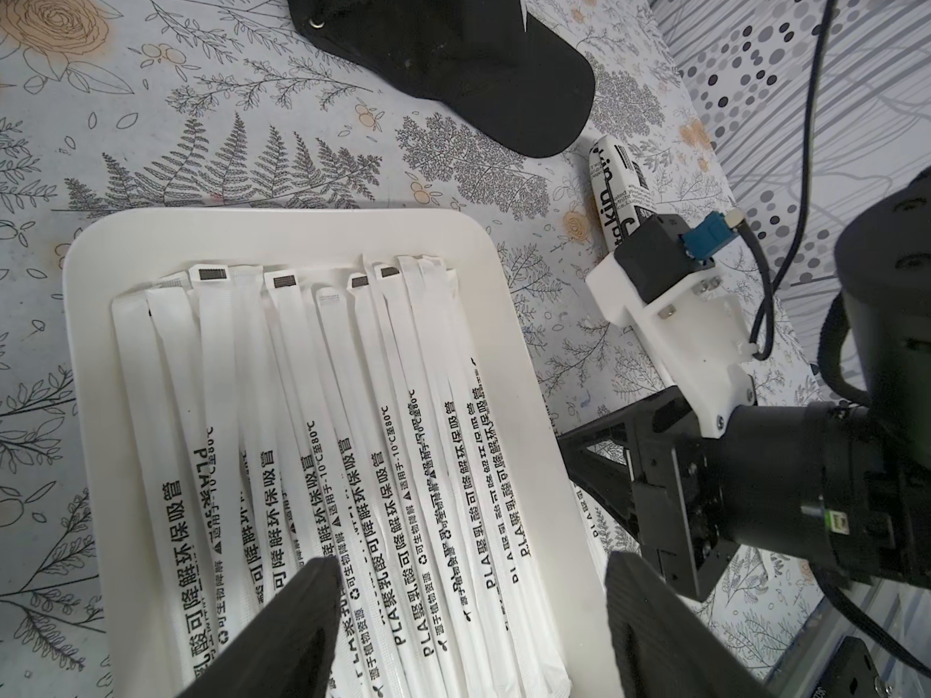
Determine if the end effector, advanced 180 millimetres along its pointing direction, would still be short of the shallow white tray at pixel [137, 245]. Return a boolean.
false
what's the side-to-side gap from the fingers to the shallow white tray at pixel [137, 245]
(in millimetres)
left by 132 millimetres
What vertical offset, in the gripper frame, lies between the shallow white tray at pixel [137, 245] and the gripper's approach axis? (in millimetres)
up by 48 millimetres
